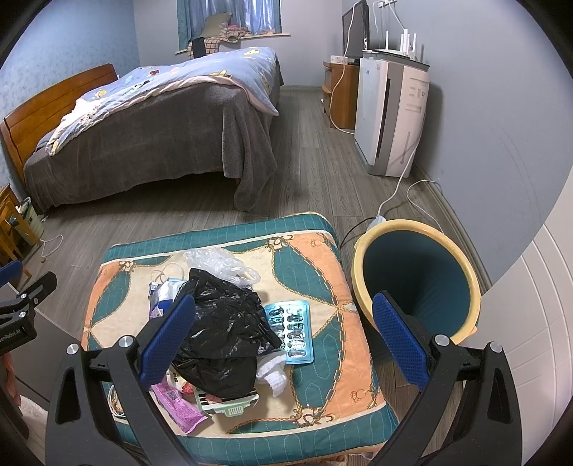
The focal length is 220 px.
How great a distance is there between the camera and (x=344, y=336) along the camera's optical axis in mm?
277

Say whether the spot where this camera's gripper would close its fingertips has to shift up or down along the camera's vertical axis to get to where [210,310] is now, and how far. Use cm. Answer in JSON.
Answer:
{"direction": "down", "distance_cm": 4.8}

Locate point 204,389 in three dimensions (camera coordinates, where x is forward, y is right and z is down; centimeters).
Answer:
(17.8, -8.3, 16.2)

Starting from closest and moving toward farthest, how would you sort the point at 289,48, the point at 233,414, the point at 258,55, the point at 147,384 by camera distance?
1. the point at 147,384
2. the point at 233,414
3. the point at 258,55
4. the point at 289,48

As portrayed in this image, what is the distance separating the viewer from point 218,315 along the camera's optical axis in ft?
0.74

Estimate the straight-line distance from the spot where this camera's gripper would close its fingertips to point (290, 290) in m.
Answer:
0.22

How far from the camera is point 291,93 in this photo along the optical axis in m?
2.44

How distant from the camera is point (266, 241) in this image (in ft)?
1.33

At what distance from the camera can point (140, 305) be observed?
32.6cm

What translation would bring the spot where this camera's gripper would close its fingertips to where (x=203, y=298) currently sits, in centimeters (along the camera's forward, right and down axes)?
(10.7, -9.3, 3.8)

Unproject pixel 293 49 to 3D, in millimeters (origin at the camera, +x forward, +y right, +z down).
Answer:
(2192, 127, -2494)

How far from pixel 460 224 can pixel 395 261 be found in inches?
19.28

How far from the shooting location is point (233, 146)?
26.65 inches

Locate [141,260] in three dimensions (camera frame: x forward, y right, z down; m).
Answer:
(0.384, -0.293, 0.053)

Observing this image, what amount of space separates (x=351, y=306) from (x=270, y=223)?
217mm

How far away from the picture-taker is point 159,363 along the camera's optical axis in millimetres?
64

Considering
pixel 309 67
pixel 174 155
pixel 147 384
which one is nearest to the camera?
pixel 147 384

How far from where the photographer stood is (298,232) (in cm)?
41.7

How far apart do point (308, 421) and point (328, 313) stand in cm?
16.0

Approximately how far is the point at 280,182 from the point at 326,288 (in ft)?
2.33

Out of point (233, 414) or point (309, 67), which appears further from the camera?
point (309, 67)

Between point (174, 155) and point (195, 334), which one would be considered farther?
point (174, 155)

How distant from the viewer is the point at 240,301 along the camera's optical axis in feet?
0.81

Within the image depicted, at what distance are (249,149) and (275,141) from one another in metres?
0.65

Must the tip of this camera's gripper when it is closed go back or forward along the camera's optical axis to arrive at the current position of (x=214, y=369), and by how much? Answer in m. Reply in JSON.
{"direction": "forward", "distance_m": 0.066}

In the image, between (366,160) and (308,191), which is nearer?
(308,191)

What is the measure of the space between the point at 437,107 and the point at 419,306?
848 mm
